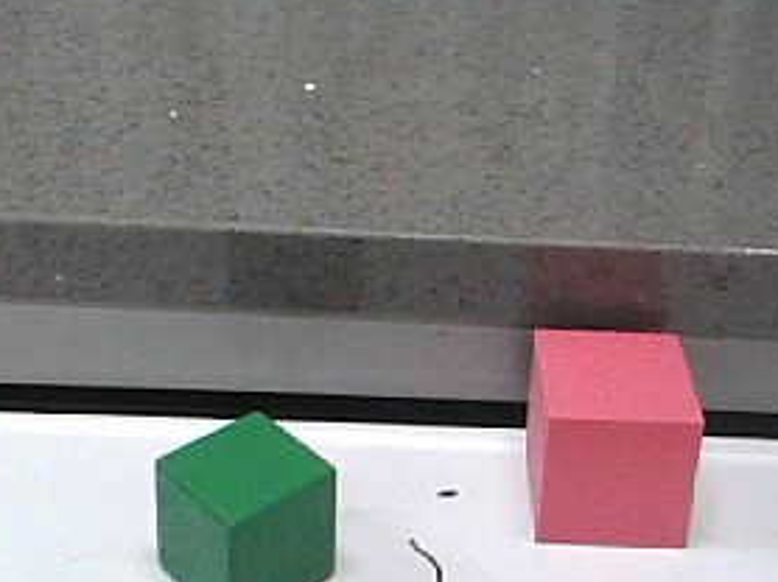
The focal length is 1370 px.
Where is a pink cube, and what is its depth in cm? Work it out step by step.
Position in the image: (617, 426)
Edge pixels: (609, 544), (618, 334)
Size in the image = sqrt((618 - 609)^2 + (544 - 334)^2) = 210 px
Real size: about 8.1 cm
Distance = focal length * real size / size in the image = 1370 * 8.1 / 210 = 52.8 cm
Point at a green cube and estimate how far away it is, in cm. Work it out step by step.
Position in the image: (242, 496)
Edge pixels: (164, 562), (334, 476)
Size in the image = sqrt((334 - 164)^2 + (562 - 476)^2) = 191 px
Real size: about 7.1 cm
Distance = focal length * real size / size in the image = 1370 * 7.1 / 191 = 50.9 cm
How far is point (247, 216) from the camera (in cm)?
56.9
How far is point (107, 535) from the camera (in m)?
0.53
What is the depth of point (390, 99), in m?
0.69
